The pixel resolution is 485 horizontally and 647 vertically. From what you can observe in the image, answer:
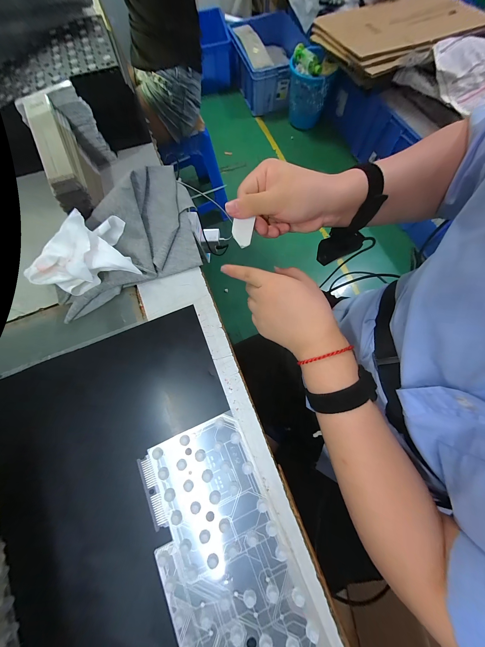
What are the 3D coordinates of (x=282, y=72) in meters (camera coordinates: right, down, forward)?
(0.279, -1.746, 1.518)

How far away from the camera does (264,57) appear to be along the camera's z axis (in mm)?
1491

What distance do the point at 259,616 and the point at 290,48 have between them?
2.735 meters

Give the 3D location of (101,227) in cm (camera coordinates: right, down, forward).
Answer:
(-16.6, -11.3, 25.7)

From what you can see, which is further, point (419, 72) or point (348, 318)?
point (419, 72)

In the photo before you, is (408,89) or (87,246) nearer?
(87,246)

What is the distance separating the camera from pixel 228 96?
1748 mm

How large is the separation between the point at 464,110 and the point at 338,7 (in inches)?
45.33

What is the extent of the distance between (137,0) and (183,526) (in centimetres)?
121.3

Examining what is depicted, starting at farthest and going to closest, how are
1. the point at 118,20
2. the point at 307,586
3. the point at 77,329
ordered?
the point at 118,20, the point at 77,329, the point at 307,586

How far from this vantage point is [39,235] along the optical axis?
0.982 ft

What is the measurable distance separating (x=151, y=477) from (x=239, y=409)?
10.4cm

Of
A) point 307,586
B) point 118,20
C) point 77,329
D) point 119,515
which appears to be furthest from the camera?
point 118,20

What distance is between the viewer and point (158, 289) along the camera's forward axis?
0.268 metres

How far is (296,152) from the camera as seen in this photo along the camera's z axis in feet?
5.235

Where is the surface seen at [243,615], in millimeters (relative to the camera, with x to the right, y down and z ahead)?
(1, 243, 181)

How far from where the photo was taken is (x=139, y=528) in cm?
21.2

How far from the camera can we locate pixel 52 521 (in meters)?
0.216

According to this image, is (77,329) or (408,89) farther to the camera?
(408,89)

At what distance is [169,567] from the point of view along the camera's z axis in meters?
0.191

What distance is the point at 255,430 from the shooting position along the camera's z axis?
0.221 m

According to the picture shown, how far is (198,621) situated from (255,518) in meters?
0.086

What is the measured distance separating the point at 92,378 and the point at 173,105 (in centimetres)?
93.9
